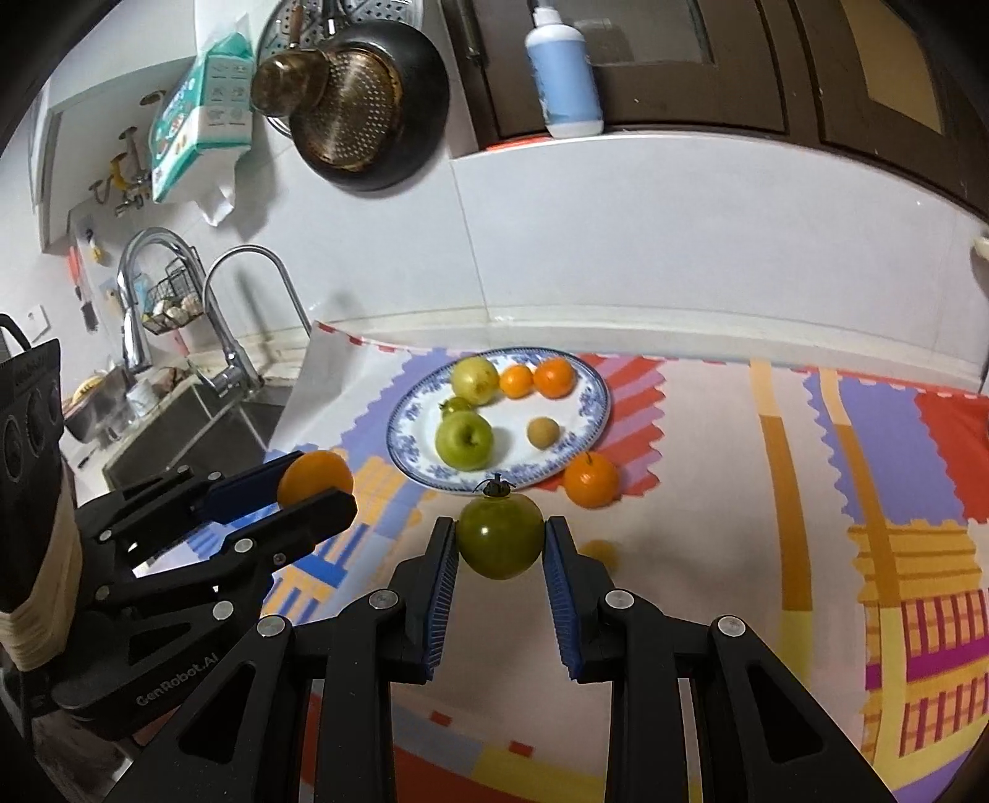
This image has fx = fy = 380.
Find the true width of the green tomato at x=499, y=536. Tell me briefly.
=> Edge to edge, the green tomato at x=499, y=536 spans 2.7 centimetres.
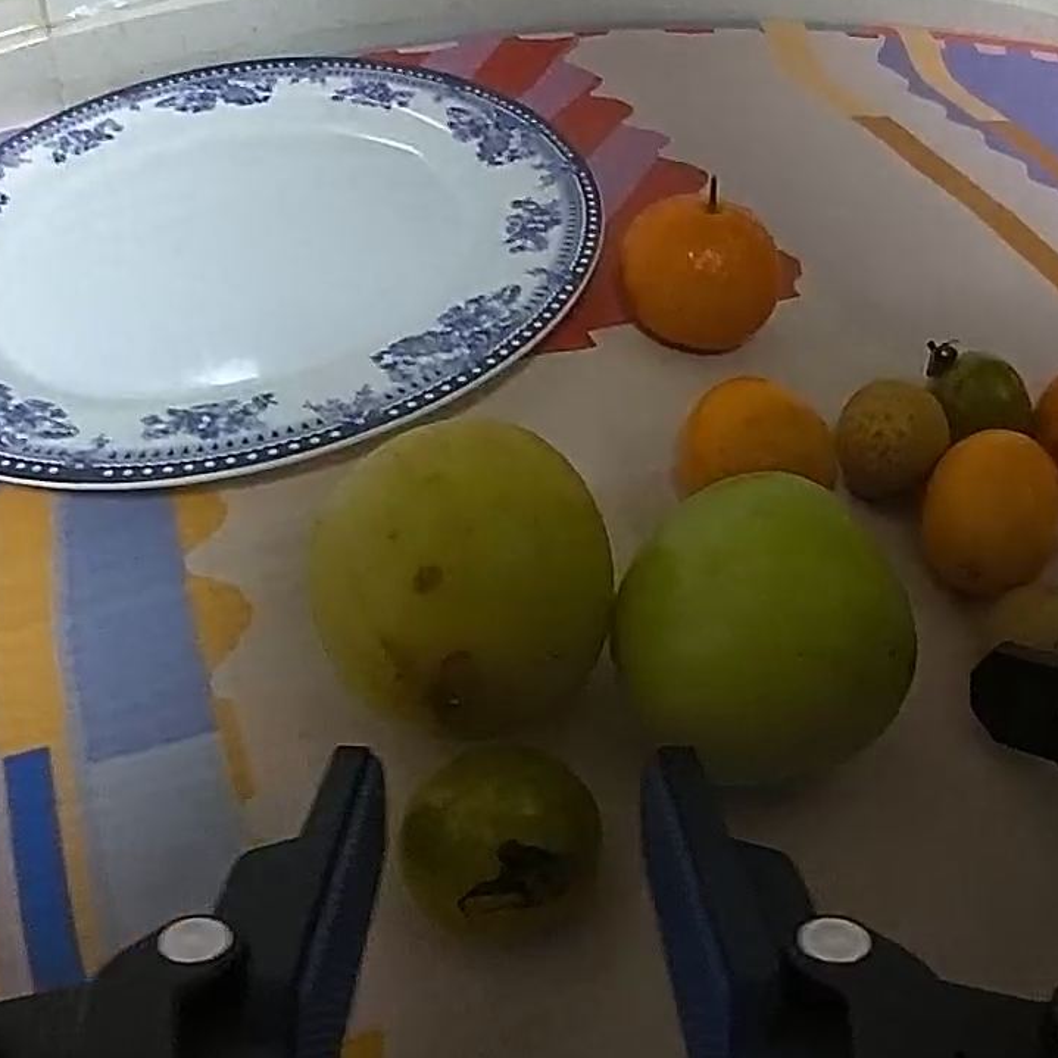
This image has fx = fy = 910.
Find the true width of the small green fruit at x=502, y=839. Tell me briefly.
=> Edge to edge, the small green fruit at x=502, y=839 spans 2.9 centimetres.
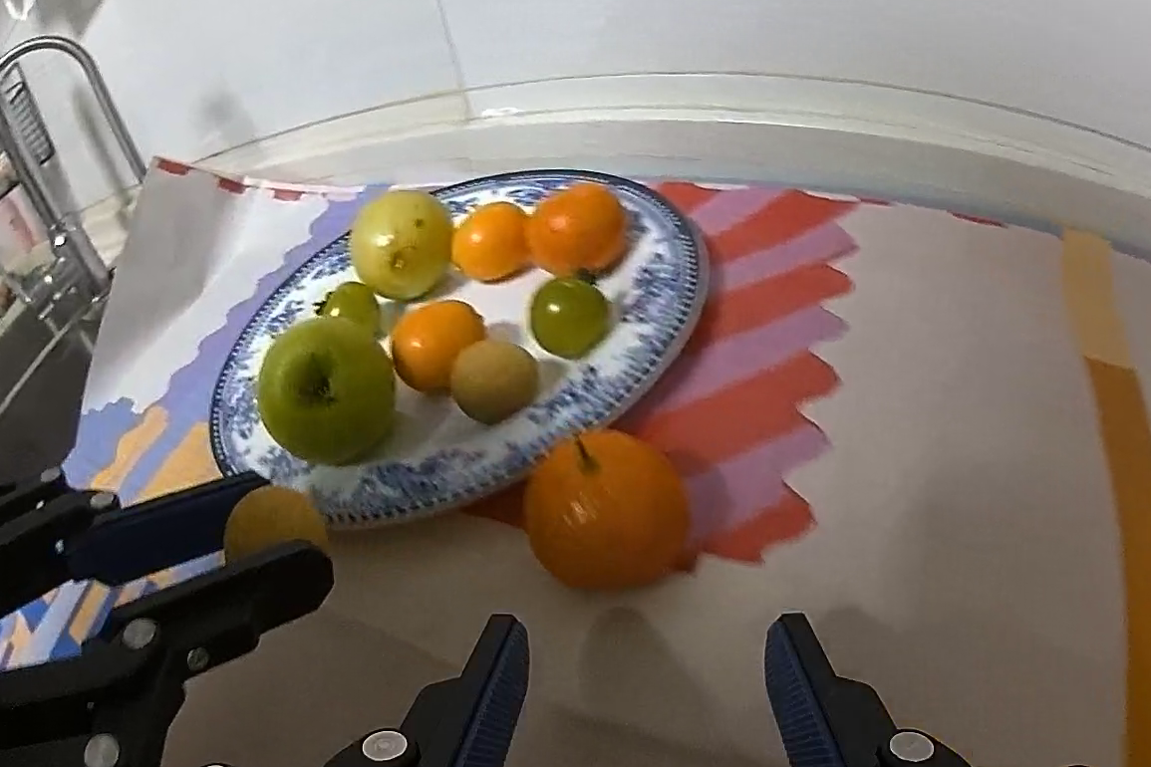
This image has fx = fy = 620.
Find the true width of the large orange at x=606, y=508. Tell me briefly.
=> Edge to edge, the large orange at x=606, y=508 spans 4.1 centimetres.
